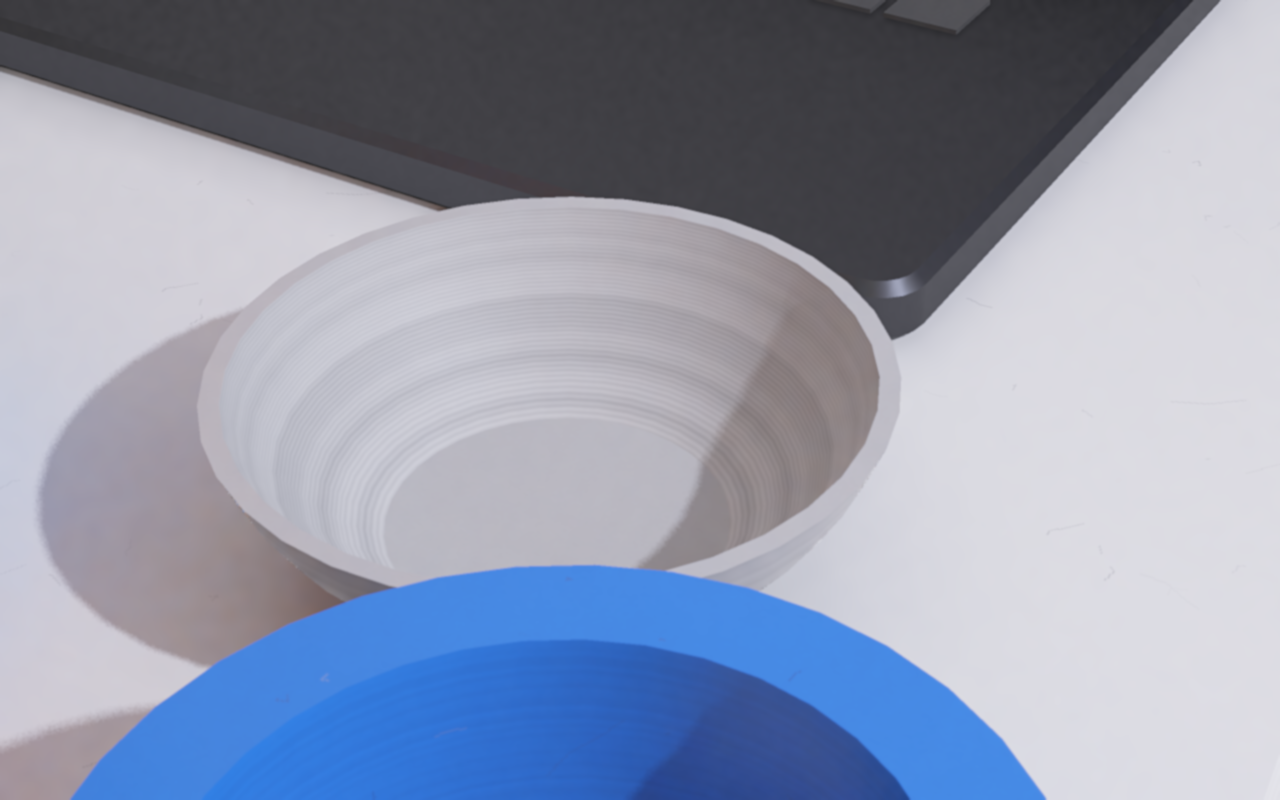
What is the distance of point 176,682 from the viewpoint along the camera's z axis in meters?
0.30

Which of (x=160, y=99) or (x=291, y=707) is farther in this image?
(x=160, y=99)

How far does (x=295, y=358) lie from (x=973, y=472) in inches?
4.12

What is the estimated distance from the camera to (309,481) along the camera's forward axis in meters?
0.32

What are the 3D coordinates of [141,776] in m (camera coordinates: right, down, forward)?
(-0.050, 0.038, 0.221)

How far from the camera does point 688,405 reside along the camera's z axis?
0.34 m

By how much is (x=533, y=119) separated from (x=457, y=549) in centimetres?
11.6

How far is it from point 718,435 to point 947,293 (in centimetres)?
6.1

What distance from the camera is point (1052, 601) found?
313mm

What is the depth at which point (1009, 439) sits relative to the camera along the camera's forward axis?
34.5 cm

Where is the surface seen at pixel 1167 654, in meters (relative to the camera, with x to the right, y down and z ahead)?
(0.073, 0.035, 0.304)

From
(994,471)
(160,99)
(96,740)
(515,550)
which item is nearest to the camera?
(96,740)

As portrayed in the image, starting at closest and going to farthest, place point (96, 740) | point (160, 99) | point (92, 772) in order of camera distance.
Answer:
point (92, 772) < point (96, 740) < point (160, 99)

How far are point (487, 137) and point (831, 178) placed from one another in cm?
6.4

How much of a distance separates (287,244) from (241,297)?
1.8cm

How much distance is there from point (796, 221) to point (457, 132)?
0.07 meters

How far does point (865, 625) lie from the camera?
310 mm

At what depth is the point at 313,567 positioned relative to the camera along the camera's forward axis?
28.0 centimetres

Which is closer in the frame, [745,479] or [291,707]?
[291,707]

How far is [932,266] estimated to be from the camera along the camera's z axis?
0.37 m

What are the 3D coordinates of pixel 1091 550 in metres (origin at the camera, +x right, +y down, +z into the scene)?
(0.066, 0.022, 0.323)

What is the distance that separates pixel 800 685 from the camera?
0.23 metres

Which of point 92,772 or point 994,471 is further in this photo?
point 994,471
